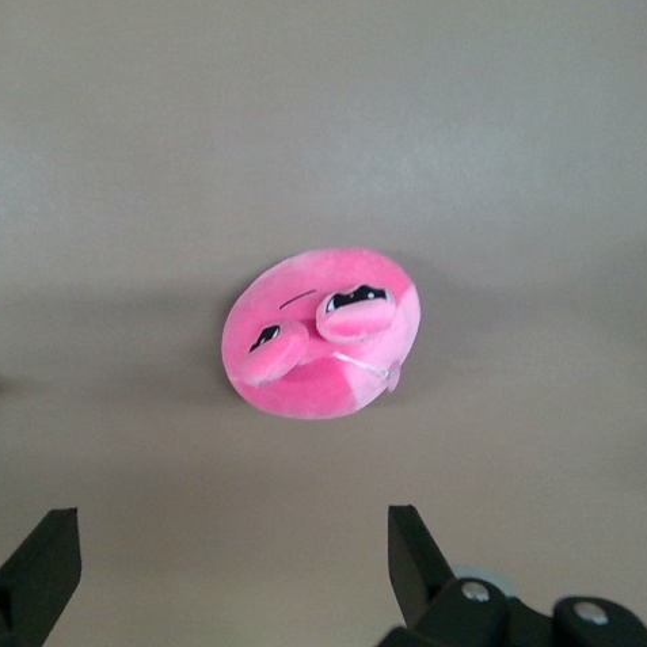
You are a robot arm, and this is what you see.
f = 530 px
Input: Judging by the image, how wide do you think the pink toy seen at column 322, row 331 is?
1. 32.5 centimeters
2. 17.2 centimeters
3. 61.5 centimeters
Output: 2
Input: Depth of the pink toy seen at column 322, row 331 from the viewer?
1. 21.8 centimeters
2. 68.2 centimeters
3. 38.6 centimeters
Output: 3
